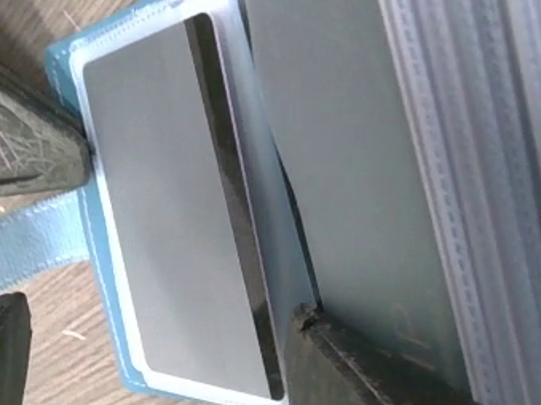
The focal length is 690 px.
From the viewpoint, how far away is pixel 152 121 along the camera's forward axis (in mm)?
162

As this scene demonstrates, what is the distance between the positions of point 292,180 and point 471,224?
4.1 centimetres

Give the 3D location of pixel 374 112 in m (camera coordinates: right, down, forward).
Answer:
(0.015, -0.014, 0.109)

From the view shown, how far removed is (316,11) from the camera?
0.115 m

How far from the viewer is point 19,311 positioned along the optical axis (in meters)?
0.134

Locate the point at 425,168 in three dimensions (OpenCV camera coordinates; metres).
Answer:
(0.022, -0.005, 0.103)

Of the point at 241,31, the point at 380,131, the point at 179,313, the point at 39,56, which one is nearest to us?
the point at 380,131

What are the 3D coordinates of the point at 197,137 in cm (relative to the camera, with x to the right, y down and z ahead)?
(-1.6, -1.4, 15.2)

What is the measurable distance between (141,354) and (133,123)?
0.064 meters

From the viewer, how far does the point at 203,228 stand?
0.514 feet

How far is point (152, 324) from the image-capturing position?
0.586ft

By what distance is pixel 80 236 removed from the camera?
20.0cm

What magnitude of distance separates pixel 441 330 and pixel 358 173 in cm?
2.8

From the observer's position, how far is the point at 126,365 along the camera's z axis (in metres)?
0.195

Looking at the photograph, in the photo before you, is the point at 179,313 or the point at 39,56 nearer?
the point at 179,313

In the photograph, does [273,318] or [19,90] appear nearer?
[273,318]

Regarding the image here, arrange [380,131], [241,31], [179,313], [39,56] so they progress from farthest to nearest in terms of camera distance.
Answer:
[39,56] > [179,313] > [241,31] > [380,131]

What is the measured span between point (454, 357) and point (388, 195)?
2.6cm

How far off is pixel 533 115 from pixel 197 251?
8.1cm

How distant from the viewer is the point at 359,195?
0.389 feet

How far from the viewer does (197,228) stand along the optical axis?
0.518 feet

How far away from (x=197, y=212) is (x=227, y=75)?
0.032 meters

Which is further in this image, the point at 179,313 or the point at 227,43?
the point at 179,313
